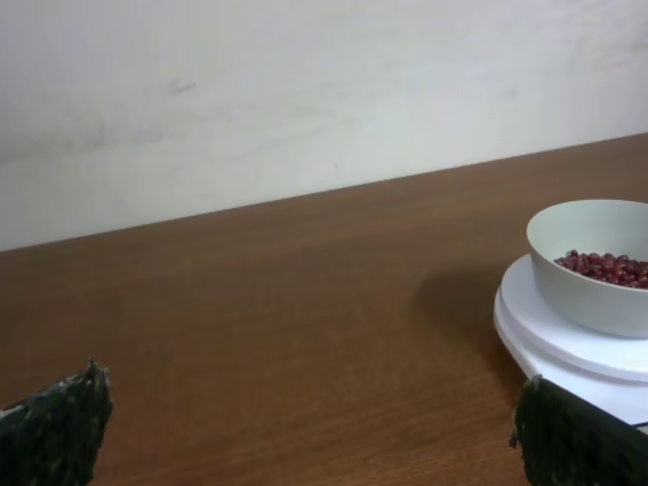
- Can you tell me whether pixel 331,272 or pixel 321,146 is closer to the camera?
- pixel 331,272
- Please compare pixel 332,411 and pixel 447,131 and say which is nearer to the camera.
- pixel 332,411
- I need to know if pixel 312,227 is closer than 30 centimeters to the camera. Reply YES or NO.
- NO
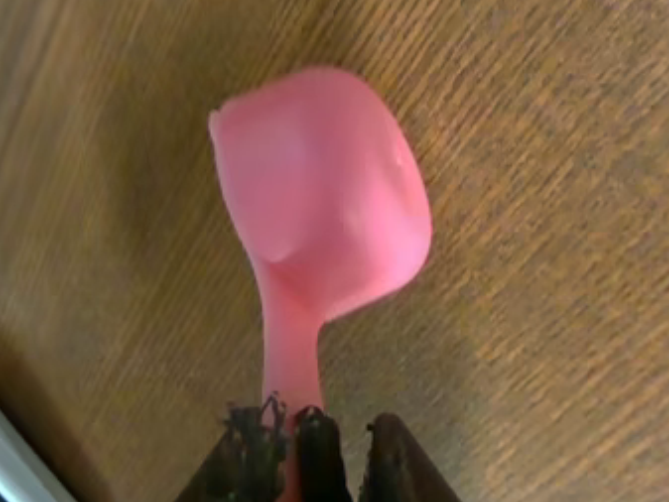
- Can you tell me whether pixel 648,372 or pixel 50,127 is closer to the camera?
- pixel 648,372
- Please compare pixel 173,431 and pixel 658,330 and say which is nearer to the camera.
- pixel 658,330
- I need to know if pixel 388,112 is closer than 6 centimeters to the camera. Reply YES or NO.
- NO
